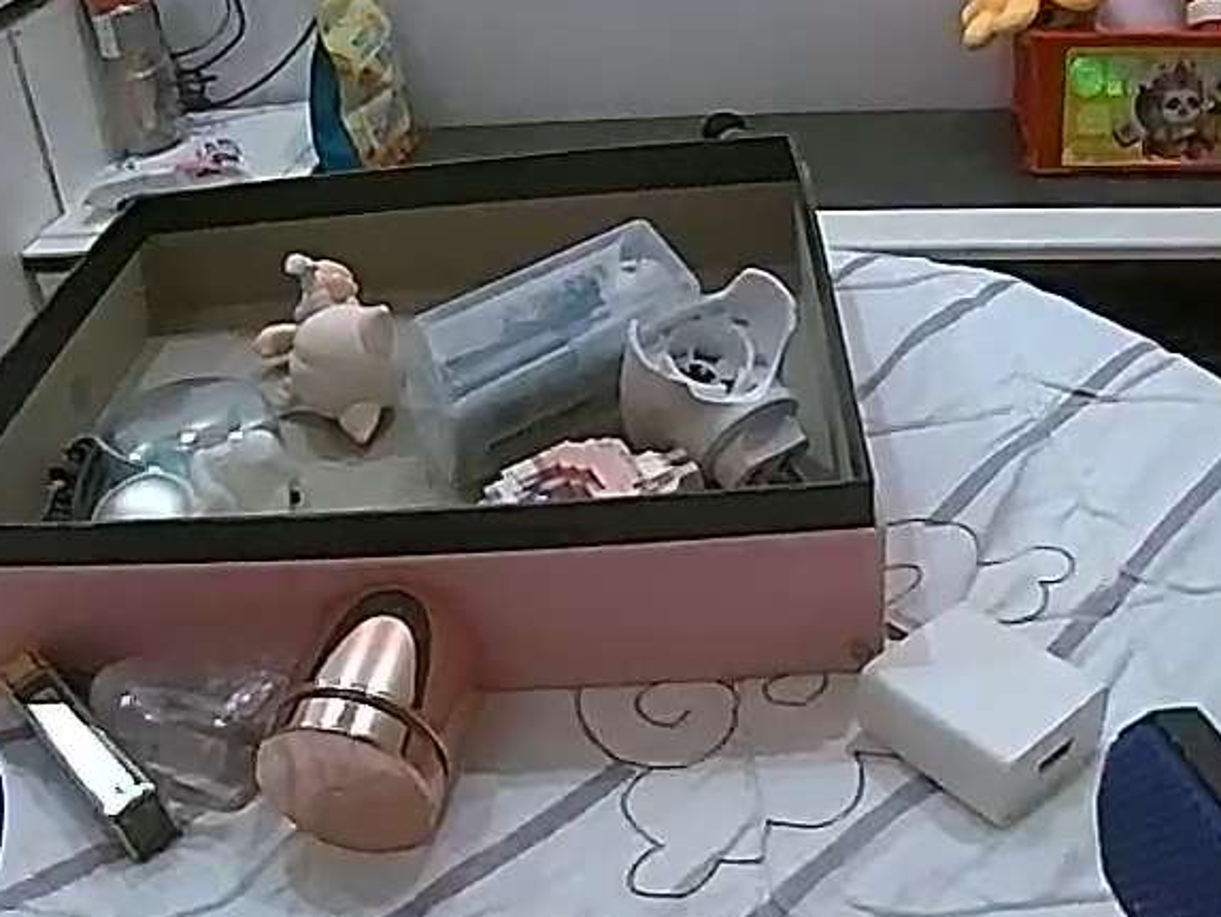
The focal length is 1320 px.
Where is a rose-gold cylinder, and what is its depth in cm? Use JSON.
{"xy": [362, 732], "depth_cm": 28.7}
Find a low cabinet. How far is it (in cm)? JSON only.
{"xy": [1124, 232], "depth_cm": 117.4}
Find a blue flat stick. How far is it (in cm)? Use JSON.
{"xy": [92, 758], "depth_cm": 31.3}
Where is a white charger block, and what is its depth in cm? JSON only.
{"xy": [985, 715], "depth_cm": 28.4}
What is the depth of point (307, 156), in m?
1.497
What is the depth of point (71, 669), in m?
0.358
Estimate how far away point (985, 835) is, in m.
0.275
